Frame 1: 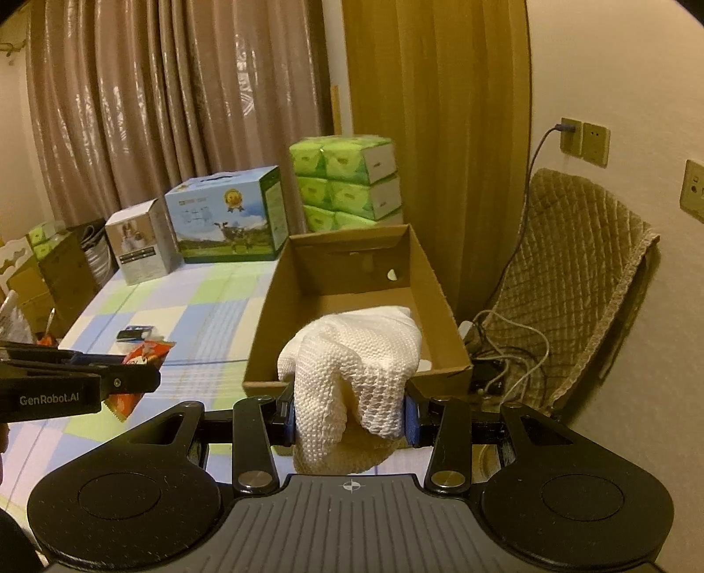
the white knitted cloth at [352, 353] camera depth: 4.6 inches.
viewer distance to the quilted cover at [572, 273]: 23.8 inches.
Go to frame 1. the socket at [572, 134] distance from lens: 22.3 inches.
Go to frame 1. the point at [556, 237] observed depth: 25.7 inches.
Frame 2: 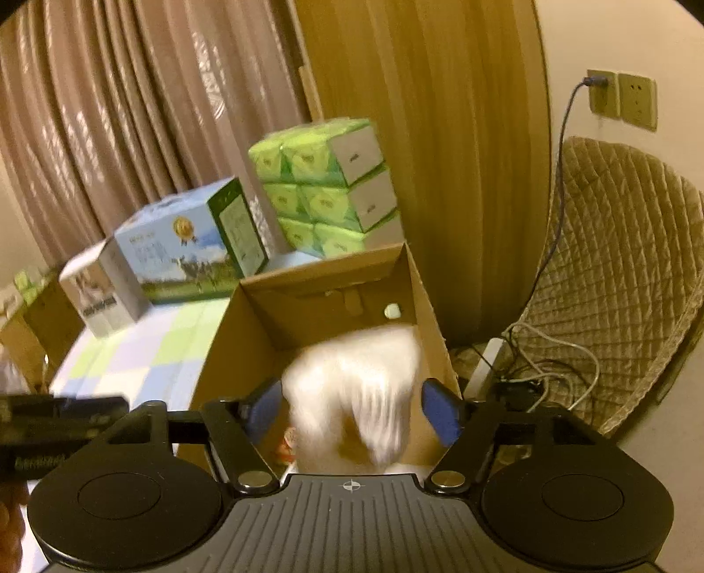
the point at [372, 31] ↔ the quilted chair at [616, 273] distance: 23.8 inches.
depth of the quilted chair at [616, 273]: 17.0 inches.
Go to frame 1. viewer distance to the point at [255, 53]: 44.9 inches.
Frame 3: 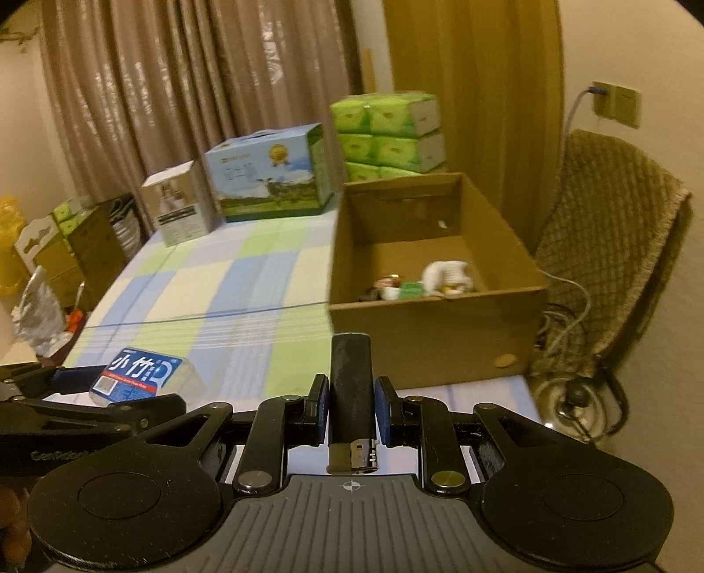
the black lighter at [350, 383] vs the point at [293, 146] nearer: The black lighter at [350, 383].
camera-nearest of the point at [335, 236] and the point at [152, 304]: The point at [335, 236].
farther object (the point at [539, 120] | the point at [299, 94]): The point at [299, 94].
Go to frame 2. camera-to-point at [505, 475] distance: 2.2 inches.
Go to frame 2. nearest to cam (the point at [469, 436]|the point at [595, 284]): The point at [469, 436].
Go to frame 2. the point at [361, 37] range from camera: 17.7 inches.
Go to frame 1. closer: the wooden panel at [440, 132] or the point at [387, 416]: The point at [387, 416].
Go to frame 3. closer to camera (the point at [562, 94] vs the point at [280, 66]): The point at [562, 94].
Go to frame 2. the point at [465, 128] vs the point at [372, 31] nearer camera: The point at [372, 31].
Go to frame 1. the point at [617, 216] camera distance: 17.6 inches.
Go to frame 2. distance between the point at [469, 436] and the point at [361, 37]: 24.9 inches.
